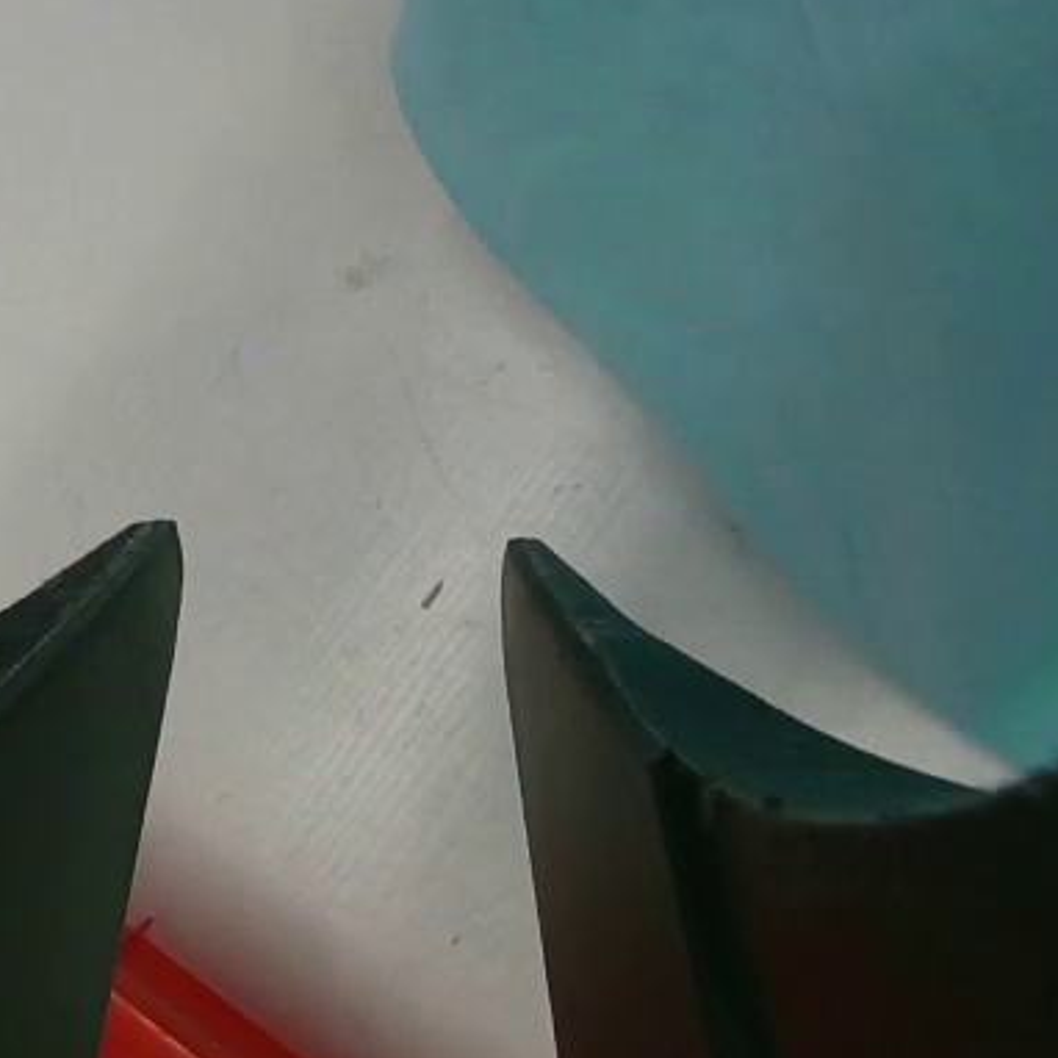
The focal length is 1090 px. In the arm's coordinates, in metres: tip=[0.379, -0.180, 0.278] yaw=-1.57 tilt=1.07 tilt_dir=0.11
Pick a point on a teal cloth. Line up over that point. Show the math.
Teal cloth: pixel (840, 76)
Going straight down, the gripper lands at: (502, 599)
Gap right in the picture ≈ 0.128 m
Gap up in the picture ≈ 0.194 m
Picture right, in the arm's axes = (cos(yaw), sin(yaw)) = (cos(-1.57), sin(-1.57)) = (0.001, -1.000)
Picture up, in the arm's axes = (-sin(yaw), cos(yaw)) = (1.000, 0.001)
Move = gap right × picture right + gap up × picture up = 0.128 × (0.001, -1.000) + 0.194 × (1.000, 0.001) = (0.194, -0.128) m
New position = tip + move = (0.379, -0.180) + (0.194, -0.128) = (0.573, -0.308) m
Distance to move = √(0.194² + (-0.128)²) = 0.232 m
Lined up to begin with (within 0.02 m)? 0.232 ≥ 0.02, so no
